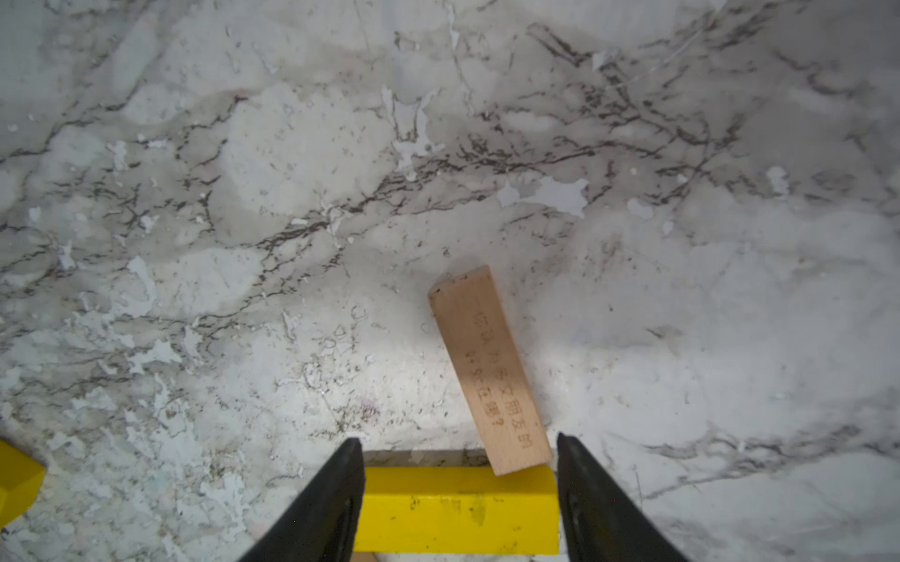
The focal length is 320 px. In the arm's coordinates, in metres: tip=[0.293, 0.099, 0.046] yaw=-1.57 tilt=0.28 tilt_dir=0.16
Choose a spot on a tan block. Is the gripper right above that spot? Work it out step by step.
Tan block: pixel (493, 370)
Where the gripper would land: (458, 386)
Offset right in the picture: about 0.014 m
Offset up in the picture: about 0.014 m
Picture right, in the arm's axes = (cos(yaw), sin(yaw)) = (cos(-1.57), sin(-1.57)) = (0.001, -1.000)
Picture up, in the arm's axes = (-sin(yaw), cos(yaw)) = (1.000, 0.001)
Move = offset right * picture right + offset up * picture up = 0.014 * (0.001, -1.000) + 0.014 * (1.000, 0.001) = (0.014, -0.014) m
Goal = tip + move = (0.293, 0.099) + (0.014, -0.014) = (0.307, 0.085) m
Length of the move = sqrt(0.014^2 + (-0.014)^2) = 0.01980 m
Lined up (within 0.02 m)? 0.01980 < 0.02, so yes
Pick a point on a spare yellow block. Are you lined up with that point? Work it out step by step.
Spare yellow block: pixel (457, 512)
Where the gripper would land: (458, 386)
Offset right in the picture: about 0.001 m
Offset up in the picture: about -0.046 m
Picture right, in the arm's axes = (cos(yaw), sin(yaw)) = (cos(-1.57), sin(-1.57)) = (0.001, -1.000)
Picture up, in the arm's axes = (-sin(yaw), cos(yaw)) = (1.000, 0.001)
Move = offset right * picture right + offset up * picture up = 0.001 * (0.001, -1.000) + (-0.046) * (1.000, 0.001) = (-0.046, -0.001) m
Goal = tip + move = (0.293, 0.099) + (-0.046, -0.001) = (0.247, 0.098) m
Length of the move = sqrt((-0.046)^2 + (-0.001)^2) = 0.046 m
Lined up (within 0.02 m)? 0.046 >= 0.02, so no
